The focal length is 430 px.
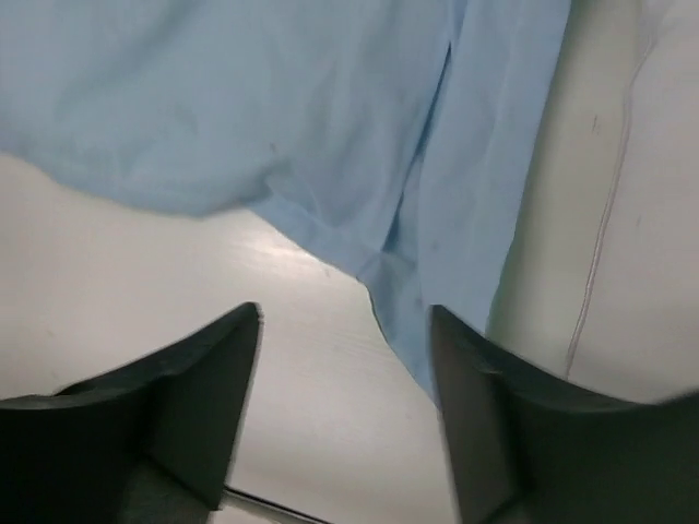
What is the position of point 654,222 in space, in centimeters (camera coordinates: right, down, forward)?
(20.0, -2.5, 28.7)

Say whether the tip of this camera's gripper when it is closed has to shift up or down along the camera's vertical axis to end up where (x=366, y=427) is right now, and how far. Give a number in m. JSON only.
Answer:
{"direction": "down", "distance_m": 0.112}

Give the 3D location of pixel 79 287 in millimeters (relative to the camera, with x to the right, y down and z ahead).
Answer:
(-283, 29, 429)

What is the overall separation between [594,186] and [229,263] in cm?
29.8

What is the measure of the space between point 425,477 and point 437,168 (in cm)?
23.3

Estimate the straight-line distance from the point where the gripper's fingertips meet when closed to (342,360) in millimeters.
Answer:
204

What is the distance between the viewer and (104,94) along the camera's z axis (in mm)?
437

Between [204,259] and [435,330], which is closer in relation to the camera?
[435,330]

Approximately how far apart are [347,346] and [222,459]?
23.3 centimetres

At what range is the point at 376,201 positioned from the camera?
34.3 cm

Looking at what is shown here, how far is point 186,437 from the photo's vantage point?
8.9cm

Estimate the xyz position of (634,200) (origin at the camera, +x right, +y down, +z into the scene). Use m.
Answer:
(0.189, -0.040, 0.292)

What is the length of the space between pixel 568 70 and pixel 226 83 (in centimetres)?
28.7

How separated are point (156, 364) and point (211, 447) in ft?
0.092

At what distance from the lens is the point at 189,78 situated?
404 mm

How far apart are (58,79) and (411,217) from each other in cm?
41.9

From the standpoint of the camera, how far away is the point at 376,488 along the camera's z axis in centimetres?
32.6

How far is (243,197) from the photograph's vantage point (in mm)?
378

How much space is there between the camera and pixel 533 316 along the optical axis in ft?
1.000

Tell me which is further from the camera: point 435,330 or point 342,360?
point 342,360

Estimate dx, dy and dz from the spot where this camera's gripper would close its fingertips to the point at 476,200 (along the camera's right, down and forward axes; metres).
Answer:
(0.094, -0.063, 0.171)

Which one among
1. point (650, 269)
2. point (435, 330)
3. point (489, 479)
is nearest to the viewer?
point (489, 479)

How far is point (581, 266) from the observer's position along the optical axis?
0.979ft

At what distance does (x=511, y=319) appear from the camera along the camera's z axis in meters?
0.309

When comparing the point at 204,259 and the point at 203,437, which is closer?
the point at 203,437

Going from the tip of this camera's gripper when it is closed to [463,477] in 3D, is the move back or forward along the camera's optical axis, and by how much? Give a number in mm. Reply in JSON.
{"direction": "back", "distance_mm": 48}

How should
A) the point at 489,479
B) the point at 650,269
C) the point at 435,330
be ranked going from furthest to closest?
the point at 650,269
the point at 435,330
the point at 489,479
